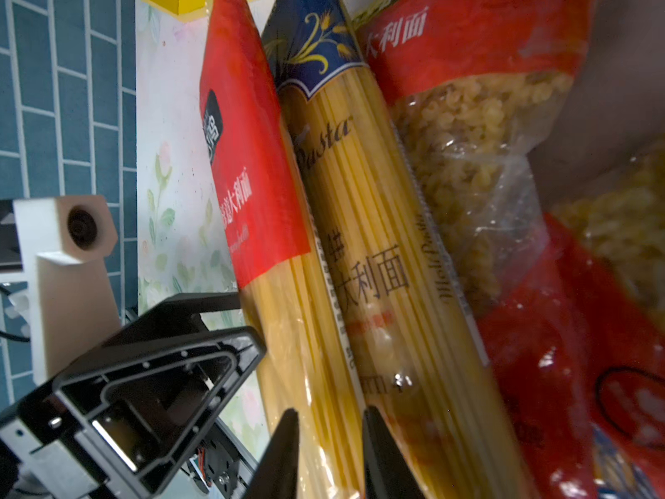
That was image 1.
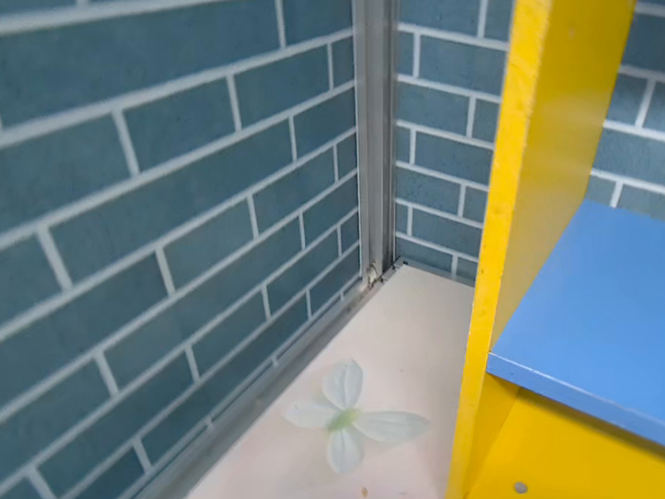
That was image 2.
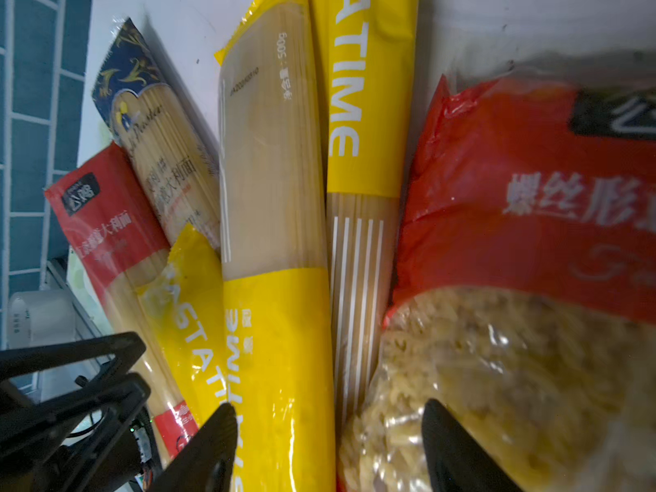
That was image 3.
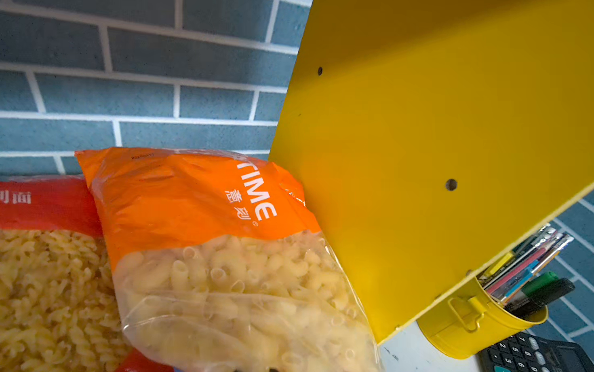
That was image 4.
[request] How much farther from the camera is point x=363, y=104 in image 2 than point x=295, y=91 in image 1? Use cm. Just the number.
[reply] 41.3
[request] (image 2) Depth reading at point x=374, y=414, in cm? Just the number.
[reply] 39.2
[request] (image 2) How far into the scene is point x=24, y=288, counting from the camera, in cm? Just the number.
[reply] 31.8
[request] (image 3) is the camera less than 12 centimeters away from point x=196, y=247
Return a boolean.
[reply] false
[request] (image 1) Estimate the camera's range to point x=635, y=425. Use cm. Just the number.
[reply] 8.4
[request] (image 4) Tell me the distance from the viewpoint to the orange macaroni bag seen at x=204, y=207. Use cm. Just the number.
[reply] 16.6
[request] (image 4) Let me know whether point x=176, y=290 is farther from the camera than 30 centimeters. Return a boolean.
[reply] false
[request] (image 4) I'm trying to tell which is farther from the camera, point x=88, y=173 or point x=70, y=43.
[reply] point x=70, y=43
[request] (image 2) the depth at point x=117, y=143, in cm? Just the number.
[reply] 34.4
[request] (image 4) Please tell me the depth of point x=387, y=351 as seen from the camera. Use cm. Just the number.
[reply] 37.6
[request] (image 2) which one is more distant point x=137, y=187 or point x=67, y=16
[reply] point x=137, y=187
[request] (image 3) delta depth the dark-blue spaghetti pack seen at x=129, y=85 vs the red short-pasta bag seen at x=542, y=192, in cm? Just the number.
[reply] 14.6
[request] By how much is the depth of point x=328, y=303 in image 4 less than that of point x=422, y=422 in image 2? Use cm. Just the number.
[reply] 22.1
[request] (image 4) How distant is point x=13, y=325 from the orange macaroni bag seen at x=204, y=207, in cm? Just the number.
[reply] 11.0
